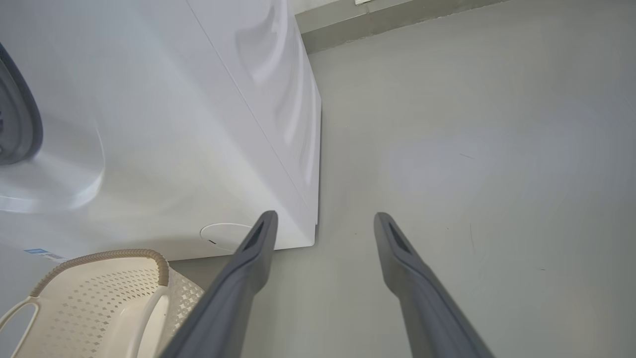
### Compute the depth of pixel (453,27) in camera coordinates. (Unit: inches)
26.8 in.

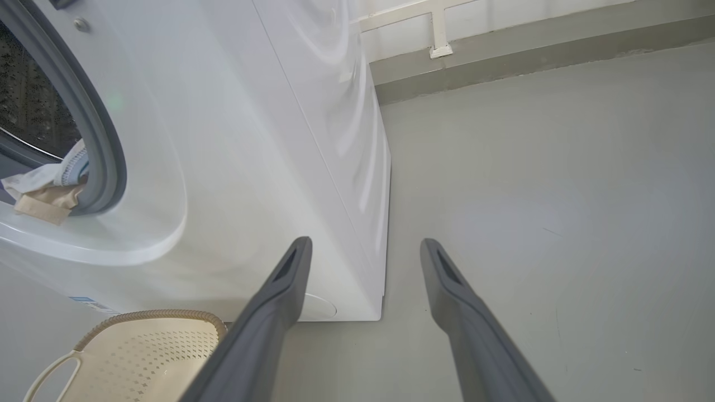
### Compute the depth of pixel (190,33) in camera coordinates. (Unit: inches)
5.4 in.

